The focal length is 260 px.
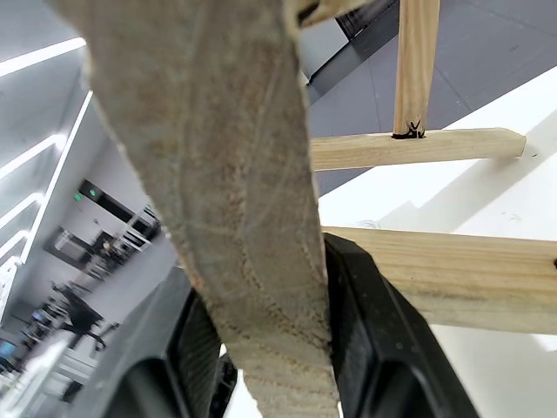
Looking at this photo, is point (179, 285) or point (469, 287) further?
point (469, 287)

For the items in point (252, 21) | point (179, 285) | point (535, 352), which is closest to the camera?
point (252, 21)

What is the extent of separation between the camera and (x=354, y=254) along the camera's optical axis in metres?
0.07

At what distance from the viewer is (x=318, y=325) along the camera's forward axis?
6.8cm

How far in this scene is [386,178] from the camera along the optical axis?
0.36m

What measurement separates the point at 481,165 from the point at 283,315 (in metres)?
0.29

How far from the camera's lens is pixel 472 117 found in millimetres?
315

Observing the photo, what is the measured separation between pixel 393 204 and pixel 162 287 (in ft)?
1.00

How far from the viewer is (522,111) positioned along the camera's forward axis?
26.9cm

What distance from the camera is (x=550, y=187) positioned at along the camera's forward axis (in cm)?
20.1

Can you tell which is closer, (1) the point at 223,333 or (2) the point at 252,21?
(2) the point at 252,21

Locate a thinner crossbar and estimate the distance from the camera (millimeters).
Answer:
(416, 61), 205 millimeters

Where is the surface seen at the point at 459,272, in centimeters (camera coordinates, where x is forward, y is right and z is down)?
(10.5, 7.2, 1.9)

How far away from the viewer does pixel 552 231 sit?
0.598 ft

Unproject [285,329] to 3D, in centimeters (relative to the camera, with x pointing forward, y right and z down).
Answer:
(6.9, 0.2, 2.7)

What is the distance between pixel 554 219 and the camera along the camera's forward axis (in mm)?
186

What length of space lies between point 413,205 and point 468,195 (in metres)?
0.05

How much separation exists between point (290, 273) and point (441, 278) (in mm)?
74
